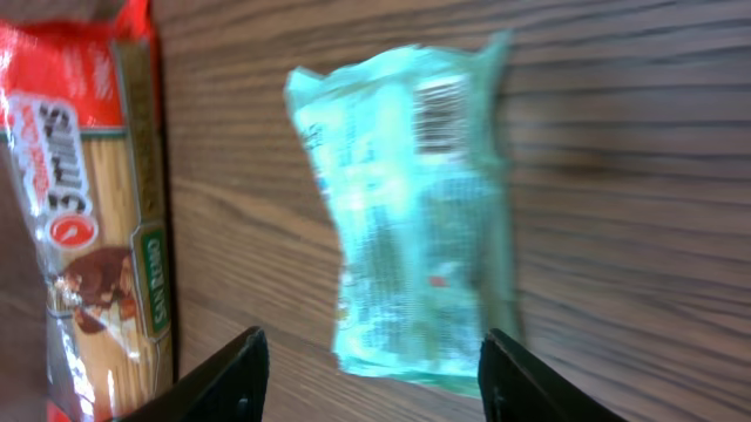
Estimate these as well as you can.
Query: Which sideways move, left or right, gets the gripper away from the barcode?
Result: Left.
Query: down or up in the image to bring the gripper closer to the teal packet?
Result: Up.
